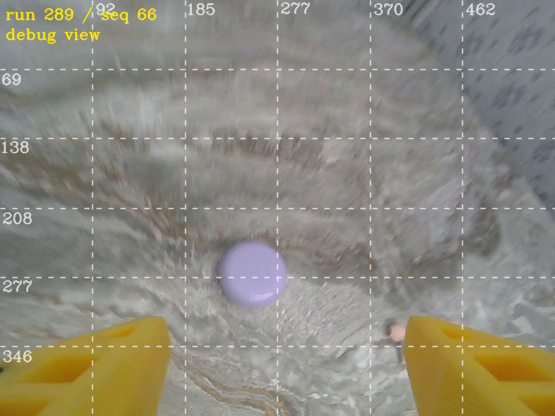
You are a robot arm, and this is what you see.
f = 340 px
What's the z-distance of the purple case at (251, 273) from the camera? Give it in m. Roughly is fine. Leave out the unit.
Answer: 0.24
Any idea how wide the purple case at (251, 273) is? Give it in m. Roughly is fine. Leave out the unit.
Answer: 0.05
